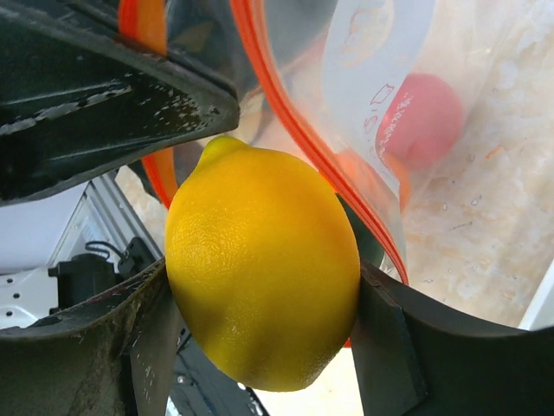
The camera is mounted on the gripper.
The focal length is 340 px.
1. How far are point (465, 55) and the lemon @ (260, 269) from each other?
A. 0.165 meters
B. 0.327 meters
B. 0.327 meters
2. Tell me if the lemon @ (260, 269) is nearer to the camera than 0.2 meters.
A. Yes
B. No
A. Yes
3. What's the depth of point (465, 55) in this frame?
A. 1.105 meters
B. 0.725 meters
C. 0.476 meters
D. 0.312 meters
D. 0.312 meters
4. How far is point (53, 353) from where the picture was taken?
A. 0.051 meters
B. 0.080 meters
A. 0.051 meters
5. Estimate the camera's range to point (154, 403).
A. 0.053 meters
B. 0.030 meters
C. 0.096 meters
C. 0.096 meters
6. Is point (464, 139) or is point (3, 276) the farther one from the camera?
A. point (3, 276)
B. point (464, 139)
A. point (3, 276)
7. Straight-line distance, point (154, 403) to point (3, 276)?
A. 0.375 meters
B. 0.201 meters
A. 0.375 meters
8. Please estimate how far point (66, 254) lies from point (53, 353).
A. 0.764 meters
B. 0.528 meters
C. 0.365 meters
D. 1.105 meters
A. 0.764 meters
